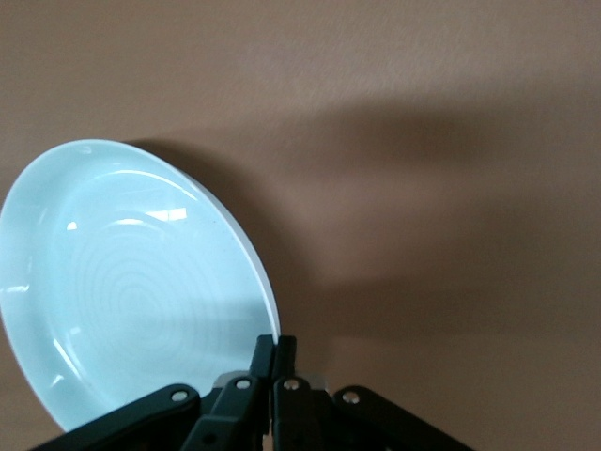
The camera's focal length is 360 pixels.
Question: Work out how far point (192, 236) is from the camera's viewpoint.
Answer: about 0.176 m

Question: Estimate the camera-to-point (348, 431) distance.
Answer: about 0.106 m

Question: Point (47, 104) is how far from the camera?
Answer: about 0.189 m

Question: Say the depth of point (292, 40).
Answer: about 0.152 m

